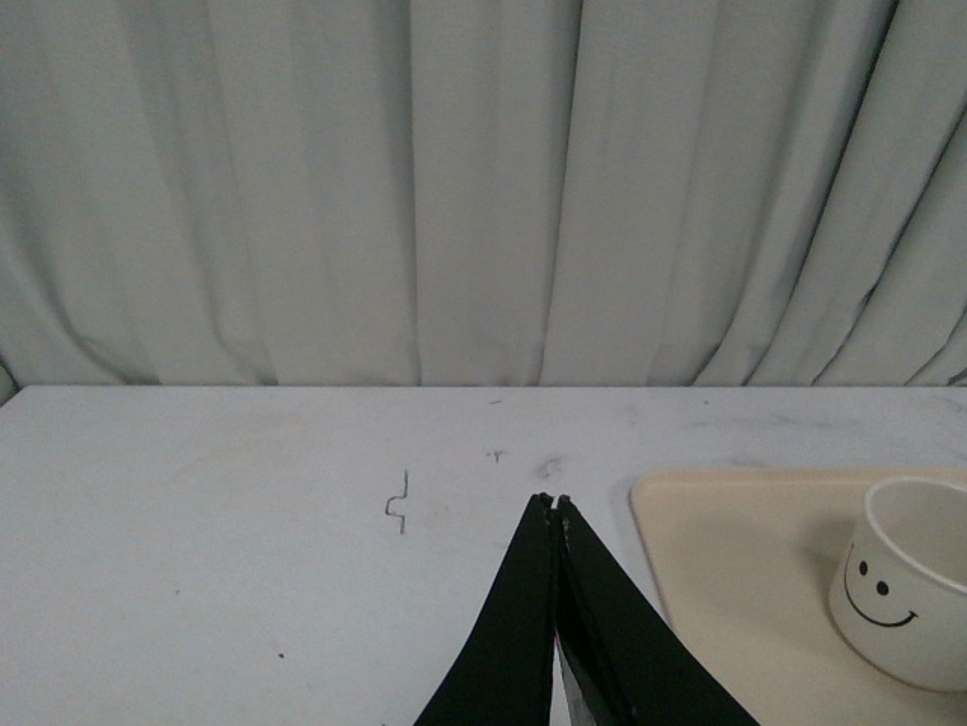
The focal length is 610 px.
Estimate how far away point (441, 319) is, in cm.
55.9
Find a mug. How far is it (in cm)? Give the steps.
Position in the image: (905, 602)
Opposite edges: (897, 478), (897, 679)
Span in pixels = 679 - 478 = 201 px
Physical span ≈ 11.4 cm
Distance from the camera = focal length × physical span / span in pixels = 610 × 11.4 / 201 = 34.6 cm
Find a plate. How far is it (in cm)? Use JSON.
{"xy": [726, 560], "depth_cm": 42.3}
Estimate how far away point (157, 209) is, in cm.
48.4
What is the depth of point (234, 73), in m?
0.429
